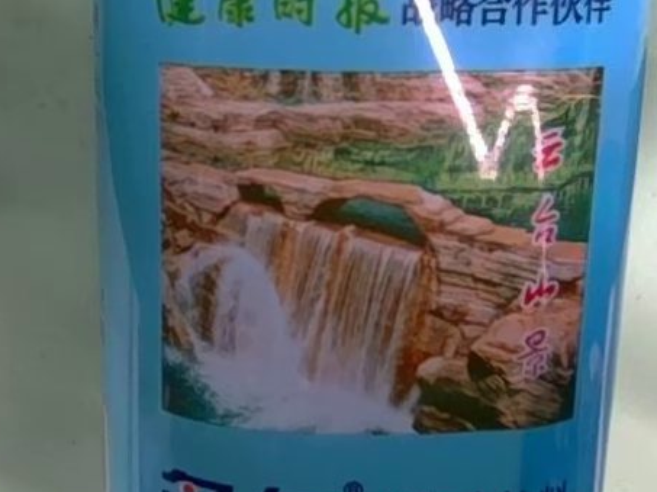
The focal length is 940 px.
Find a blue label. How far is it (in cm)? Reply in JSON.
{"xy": [373, 21], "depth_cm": 8.0}
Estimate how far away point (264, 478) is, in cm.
8.9
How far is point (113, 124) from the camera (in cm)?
9.1
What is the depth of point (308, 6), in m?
0.080
